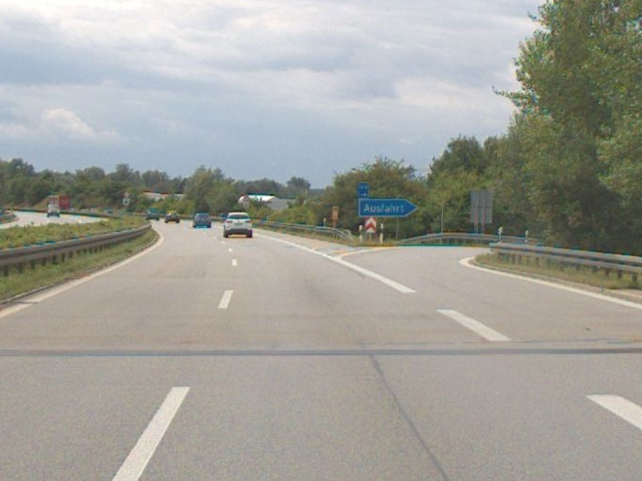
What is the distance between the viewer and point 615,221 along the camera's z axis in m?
48.6

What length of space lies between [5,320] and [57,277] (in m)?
12.0

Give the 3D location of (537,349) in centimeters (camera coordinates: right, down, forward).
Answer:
(261, 126, 1814)

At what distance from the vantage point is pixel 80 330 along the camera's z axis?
859 inches

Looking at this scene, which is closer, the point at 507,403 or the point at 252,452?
the point at 252,452

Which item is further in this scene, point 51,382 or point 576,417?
point 51,382

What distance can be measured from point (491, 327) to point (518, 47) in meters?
31.6

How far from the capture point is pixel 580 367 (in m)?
16.0

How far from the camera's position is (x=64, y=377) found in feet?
49.7

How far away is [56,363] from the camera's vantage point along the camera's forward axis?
16.7 metres

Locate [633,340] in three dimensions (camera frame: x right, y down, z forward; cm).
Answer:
(402, 122, 1940)

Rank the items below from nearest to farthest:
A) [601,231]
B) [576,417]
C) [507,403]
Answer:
[576,417], [507,403], [601,231]

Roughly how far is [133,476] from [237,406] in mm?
3667

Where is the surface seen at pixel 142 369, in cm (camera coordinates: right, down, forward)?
(-187, 129, 1591)

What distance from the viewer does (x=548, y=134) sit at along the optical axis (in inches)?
2066

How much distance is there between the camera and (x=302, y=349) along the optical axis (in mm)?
18233

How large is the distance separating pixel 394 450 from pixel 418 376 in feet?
16.5

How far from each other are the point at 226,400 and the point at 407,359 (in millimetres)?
4203

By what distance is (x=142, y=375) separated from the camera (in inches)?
603

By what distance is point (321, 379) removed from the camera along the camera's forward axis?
14.9m

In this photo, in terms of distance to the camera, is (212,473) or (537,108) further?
(537,108)

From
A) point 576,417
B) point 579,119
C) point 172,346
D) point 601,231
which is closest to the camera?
point 576,417

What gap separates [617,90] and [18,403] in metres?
29.7
